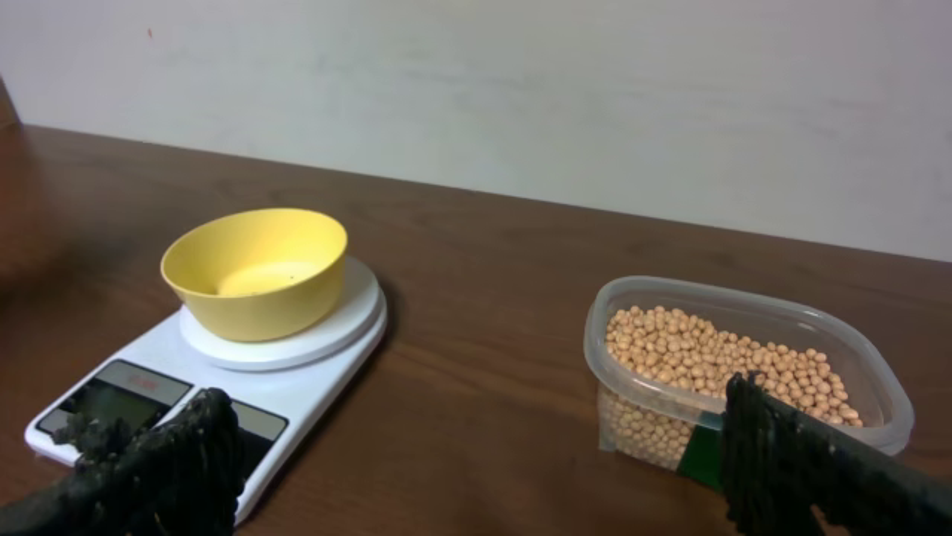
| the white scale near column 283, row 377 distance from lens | 0.307 m |
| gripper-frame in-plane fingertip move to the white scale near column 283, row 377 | left by 0.121 m and down by 0.121 m |
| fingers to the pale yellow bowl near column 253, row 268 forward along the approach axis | 0.262 m |
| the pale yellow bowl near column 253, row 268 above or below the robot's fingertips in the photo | above |
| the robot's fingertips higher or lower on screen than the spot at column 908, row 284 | lower |
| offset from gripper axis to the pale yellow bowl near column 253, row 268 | left by 0.169 m and down by 0.084 m |
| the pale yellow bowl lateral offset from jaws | left by 0.169 m |
